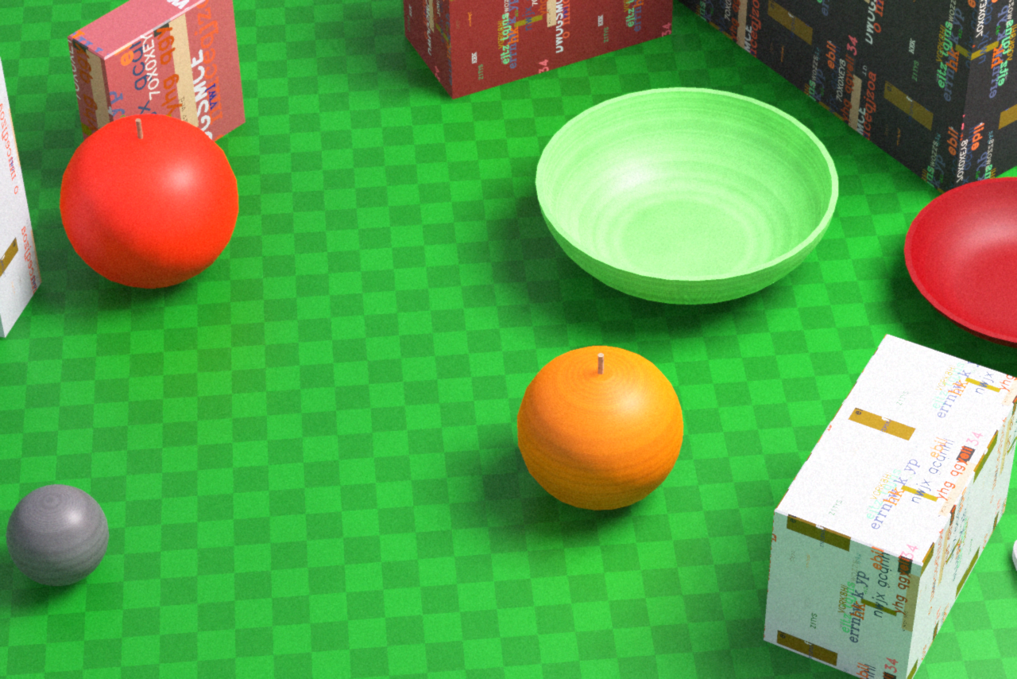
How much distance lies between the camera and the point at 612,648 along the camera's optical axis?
42.25 inches

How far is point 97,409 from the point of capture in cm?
118.0

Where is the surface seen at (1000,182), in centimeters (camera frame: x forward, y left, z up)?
(125.2, -23.8, 7.6)

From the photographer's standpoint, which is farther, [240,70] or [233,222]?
[240,70]

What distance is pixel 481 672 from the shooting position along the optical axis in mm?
1065

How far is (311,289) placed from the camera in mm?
1238

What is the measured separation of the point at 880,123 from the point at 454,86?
219mm

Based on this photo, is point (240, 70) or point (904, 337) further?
point (240, 70)

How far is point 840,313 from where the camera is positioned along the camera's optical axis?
122.0cm

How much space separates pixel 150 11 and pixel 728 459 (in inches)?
14.18

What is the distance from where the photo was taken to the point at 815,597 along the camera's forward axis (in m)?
1.041

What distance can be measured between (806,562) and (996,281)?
257 millimetres

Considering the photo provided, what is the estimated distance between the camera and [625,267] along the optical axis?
46.55 inches

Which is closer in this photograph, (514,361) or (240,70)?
(514,361)

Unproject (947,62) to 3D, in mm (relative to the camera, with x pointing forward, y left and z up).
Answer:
(1234, -209, 132)

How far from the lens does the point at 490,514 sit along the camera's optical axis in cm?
113.0

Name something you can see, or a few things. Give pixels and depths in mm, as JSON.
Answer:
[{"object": "ball", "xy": [57, 535], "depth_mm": 1074}, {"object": "box", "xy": [891, 511], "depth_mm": 1019}]

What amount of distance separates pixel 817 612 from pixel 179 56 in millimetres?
439
